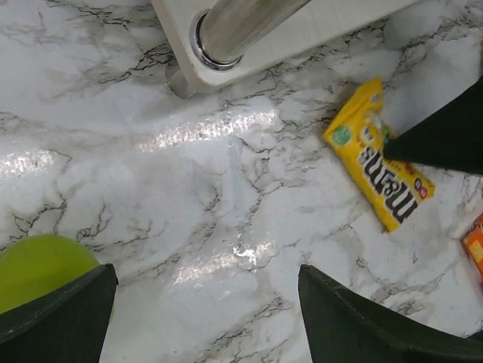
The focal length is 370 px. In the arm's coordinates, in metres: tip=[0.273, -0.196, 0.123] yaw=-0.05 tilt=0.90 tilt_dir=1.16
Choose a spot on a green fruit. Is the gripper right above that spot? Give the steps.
Green fruit: at (24, 274)
Spot straight below the gripper: (147, 248)
Offset right in the image ≈ -0.070 m
Offset up in the image ≈ -0.003 m
Image right, in the arm's axes = (cos(yaw), sin(yaw)) = (cos(-0.05), sin(-0.05)) = (0.999, -0.050)
Image up, in the arm's axes = (-sin(yaw), cos(yaw)) = (0.050, 0.999)
Move = offset right · image right + offset up · image up = -0.070 · (0.999, -0.050) + (-0.003) · (0.050, 0.999) = (-0.070, 0.001) m
Goal = tip + move = (0.273, -0.196) + (-0.070, 0.001) = (0.203, -0.195) m
Length of the move = √((-0.070)² + 0.001²) = 0.070 m
Lined up (within 0.02 m)? 0.070 ≥ 0.02, so no
